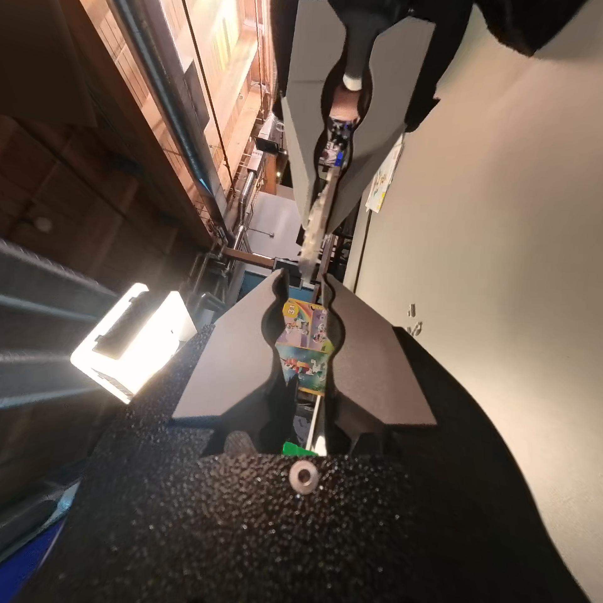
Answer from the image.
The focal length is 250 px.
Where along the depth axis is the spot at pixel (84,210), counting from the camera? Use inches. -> 113.0 inches
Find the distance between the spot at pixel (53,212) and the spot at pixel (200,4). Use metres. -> 3.804 metres
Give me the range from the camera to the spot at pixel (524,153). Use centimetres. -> 16.9 centimetres
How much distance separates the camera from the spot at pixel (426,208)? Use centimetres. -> 30.3 centimetres
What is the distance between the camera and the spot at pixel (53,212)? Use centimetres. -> 255.5 centimetres
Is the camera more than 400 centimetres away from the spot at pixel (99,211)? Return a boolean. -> false
